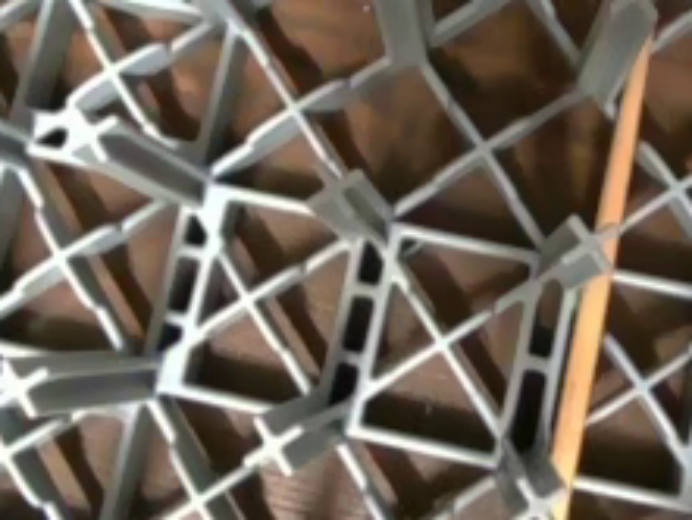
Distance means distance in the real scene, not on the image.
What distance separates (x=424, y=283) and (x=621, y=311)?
5.5 cm

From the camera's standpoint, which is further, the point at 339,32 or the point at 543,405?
the point at 339,32

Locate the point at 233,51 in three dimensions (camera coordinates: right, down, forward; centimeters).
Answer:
(-3.2, -6.0, 29.2)

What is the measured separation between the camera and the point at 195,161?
0.29m

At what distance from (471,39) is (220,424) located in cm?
13.1

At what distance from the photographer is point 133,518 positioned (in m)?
0.29

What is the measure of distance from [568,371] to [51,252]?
0.489 feet

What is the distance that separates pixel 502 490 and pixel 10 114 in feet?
0.57

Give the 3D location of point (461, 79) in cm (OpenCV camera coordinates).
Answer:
(3.4, -5.3, 29.4)

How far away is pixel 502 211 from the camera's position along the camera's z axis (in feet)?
0.94

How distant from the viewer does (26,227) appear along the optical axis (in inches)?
11.92

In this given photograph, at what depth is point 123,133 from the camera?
0.738 ft

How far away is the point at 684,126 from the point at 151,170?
0.488ft

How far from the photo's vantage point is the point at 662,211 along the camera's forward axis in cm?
27.8

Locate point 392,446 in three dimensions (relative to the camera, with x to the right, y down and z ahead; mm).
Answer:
(14, 51, 288)

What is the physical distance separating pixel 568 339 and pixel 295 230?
0.270ft

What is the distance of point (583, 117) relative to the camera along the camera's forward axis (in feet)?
0.94

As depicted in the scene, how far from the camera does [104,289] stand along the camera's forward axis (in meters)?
0.30

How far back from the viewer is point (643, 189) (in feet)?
0.92
